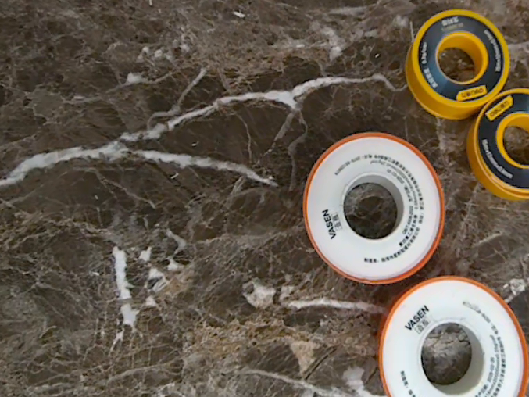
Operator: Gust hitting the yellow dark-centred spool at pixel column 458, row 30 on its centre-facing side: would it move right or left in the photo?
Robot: right
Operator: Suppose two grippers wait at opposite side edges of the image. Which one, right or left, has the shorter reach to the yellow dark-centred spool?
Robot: right
